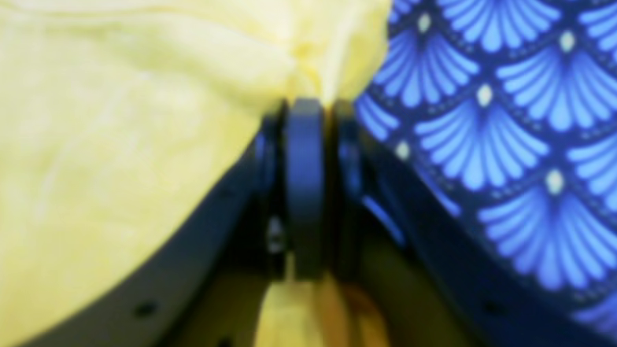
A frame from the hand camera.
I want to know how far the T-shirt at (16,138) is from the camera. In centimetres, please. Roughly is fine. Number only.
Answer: 13
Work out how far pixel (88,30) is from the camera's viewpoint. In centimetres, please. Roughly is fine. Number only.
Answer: 14
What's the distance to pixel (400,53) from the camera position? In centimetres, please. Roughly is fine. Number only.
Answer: 12
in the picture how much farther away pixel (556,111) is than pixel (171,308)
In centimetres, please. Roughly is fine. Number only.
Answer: 5
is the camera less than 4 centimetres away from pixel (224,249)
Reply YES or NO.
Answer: NO.
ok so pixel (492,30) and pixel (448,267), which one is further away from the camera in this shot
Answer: pixel (492,30)
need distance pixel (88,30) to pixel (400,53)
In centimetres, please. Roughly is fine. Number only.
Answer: 10
